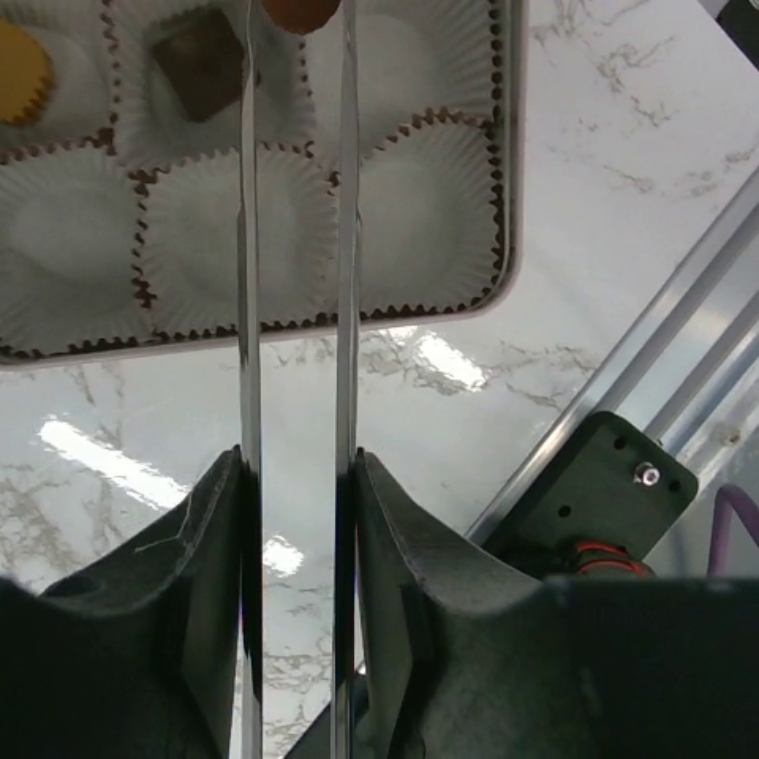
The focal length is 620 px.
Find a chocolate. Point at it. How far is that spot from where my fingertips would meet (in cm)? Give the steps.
Where the fingertips would meet: at (298, 467), depth ≈ 14.9 cm
Chocolate: at (200, 56), depth ≈ 19.7 cm
Forward = object depth − fingertip depth = 19.7 − 14.9 = 4.8 cm
Right of the fingertips ≈ -3.2 cm
Down from the fingertips ≈ -12.5 cm
Total distance = √(forward² + right² + down²) = √(4.8² + (-3.2)² + (-12.5)²) = 13.8 cm
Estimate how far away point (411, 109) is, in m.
0.229
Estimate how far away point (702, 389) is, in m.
0.290
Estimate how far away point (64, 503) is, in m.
0.256
